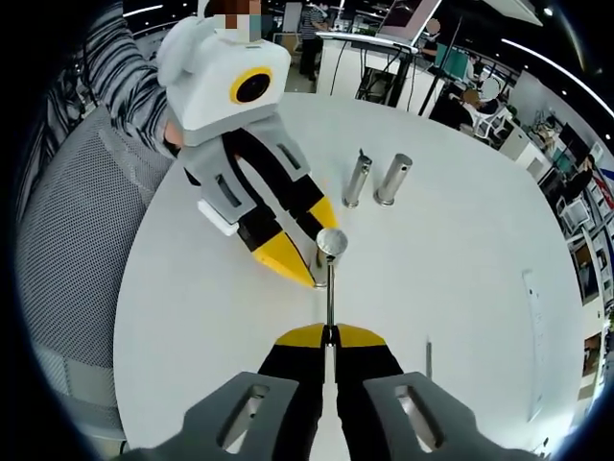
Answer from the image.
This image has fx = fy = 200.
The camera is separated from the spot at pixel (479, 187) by 301 mm.
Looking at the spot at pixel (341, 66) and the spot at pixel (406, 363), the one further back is the spot at pixel (341, 66).
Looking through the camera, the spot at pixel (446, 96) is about 1525 mm away.
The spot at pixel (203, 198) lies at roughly 109 mm from the camera.
